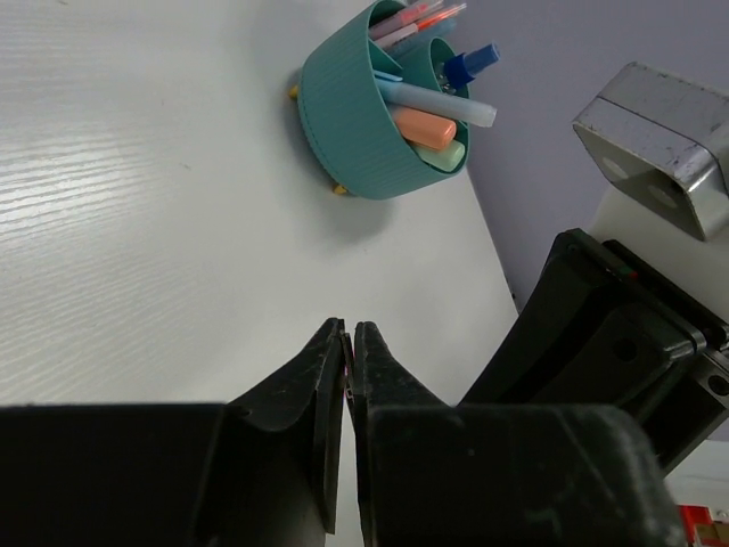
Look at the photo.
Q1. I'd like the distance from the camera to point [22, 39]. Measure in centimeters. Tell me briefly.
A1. Around 22.8cm.

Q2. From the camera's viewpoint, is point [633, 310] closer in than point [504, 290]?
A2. Yes

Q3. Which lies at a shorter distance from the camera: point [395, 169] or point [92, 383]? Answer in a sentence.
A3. Point [92, 383] is nearer.

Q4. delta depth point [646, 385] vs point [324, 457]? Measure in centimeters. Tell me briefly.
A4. Around 4.9cm, I think.

